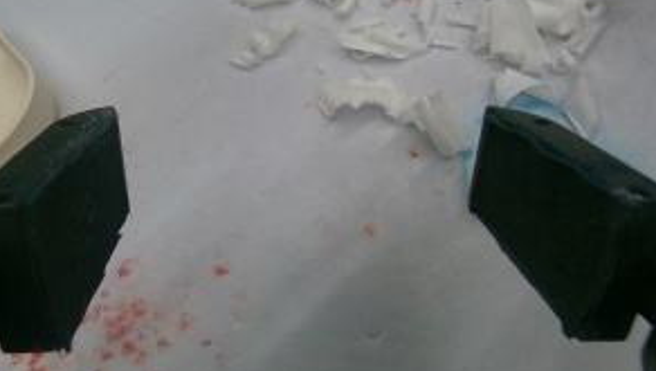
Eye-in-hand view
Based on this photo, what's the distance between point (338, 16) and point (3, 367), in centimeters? 16.7 cm.
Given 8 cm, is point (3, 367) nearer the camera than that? No.
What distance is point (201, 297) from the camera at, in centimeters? 14.1 cm.
